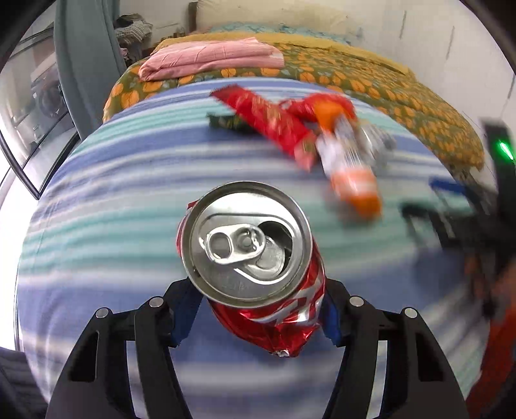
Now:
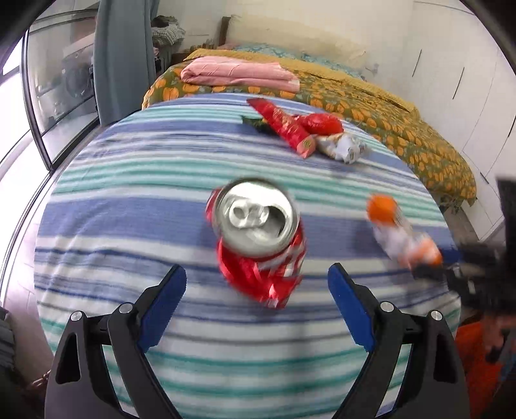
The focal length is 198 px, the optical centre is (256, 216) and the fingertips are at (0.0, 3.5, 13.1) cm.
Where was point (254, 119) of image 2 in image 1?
[227, 117]
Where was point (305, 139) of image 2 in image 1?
[304, 138]
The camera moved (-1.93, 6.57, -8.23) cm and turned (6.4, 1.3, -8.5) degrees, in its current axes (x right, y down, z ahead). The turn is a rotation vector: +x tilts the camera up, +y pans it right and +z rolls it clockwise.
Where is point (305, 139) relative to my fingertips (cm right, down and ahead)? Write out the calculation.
In image 1: (304, 138)
Lens distortion: too large to triangulate
Depth by eye ≈ 26.3 cm
Right of the camera ≈ 6.9 cm
Down from the camera ≈ -11.1 cm
Offset = (right, down, depth) - fingertips = (6.9, -11.1, 26.3) - (0.0, 3.5, 13.1) = (6.9, -14.6, 13.2) cm
Between the fingers? no
